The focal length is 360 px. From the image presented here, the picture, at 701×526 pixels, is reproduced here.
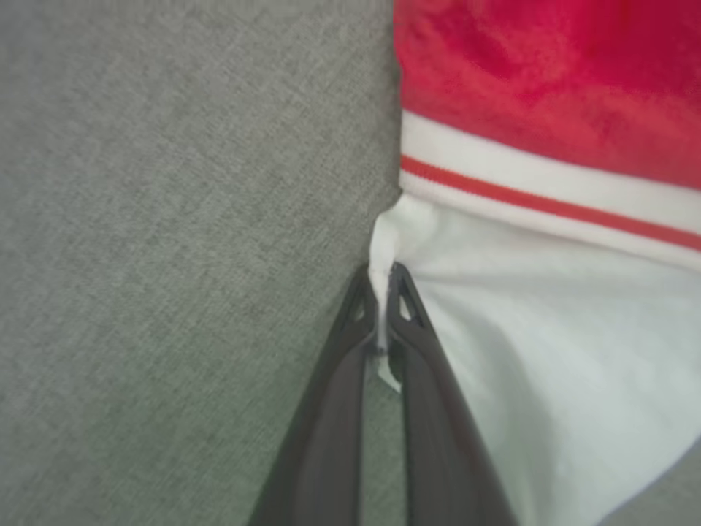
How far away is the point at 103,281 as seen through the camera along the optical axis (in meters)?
0.095

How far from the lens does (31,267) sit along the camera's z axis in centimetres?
9.5

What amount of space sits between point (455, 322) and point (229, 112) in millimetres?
81

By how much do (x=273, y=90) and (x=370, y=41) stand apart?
0.028m

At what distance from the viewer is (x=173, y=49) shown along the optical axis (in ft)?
0.291

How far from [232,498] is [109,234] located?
81mm

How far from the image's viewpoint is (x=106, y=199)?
93 mm

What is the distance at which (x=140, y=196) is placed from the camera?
0.304 ft

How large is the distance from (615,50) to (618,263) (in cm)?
5.6

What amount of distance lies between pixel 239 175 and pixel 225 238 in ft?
0.055

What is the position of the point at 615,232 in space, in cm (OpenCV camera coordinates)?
(7.0, -0.8, 8.9)

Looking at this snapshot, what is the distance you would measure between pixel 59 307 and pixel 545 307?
5.14 inches

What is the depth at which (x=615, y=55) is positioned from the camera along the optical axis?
83 mm

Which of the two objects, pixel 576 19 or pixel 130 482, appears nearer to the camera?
pixel 576 19

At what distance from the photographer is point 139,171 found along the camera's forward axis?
92 mm

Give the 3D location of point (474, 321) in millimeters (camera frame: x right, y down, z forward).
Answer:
(34, 16, 96)

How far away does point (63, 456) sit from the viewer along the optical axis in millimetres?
101

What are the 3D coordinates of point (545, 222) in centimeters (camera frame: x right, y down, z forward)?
(5.0, -1.0, 8.9)

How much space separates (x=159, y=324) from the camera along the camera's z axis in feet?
0.318
